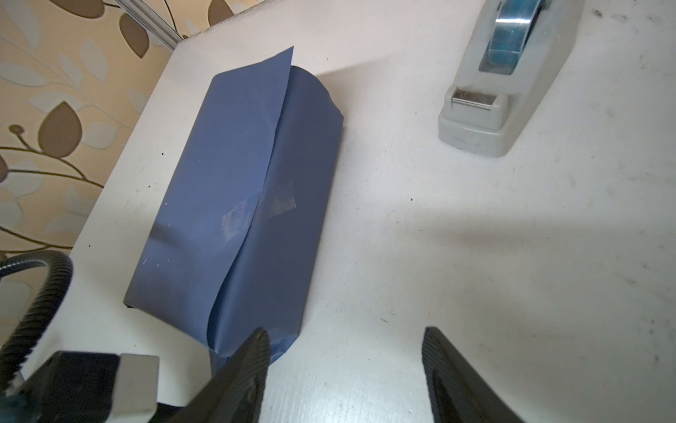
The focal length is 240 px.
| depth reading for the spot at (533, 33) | 14.6 cm |
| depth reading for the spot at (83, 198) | 53.5 cm |
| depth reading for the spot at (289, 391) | 18.3 cm |
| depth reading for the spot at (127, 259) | 36.2 cm |
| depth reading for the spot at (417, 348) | 8.0 cm |
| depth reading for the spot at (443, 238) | 16.9 cm |
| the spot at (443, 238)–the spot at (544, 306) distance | 6.3 cm |
